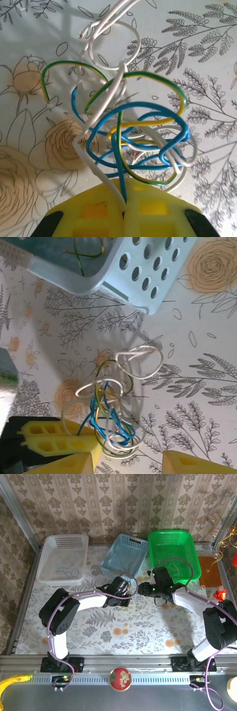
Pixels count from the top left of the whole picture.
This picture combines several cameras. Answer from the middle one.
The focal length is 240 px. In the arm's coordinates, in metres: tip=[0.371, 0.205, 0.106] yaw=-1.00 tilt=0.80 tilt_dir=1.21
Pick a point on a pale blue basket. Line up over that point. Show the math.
Pale blue basket: at (128, 272)
Where the gripper would land: (191, 440)
Gap right in the image ≈ -0.011 m
Gap up in the image ≈ 0.101 m
Image right, in the arm's axes = (cos(yaw), sin(yaw)) = (cos(-1.00), sin(-1.00)) = (0.540, -0.841)
Image up, in the arm's axes = (-sin(yaw), cos(yaw)) = (0.841, 0.540)
Move = gap right × image right + gap up × image up = -0.011 × (0.540, -0.841) + 0.101 × (0.841, 0.540) = (0.079, 0.064) m
New position = tip + move = (0.371, 0.205) + (0.079, 0.064) = (0.450, 0.269) m
Length of the move = √(0.079² + 0.064²) = 0.102 m
Lined up before the move (within 0.02 m)? 0.102 ≥ 0.02, so no
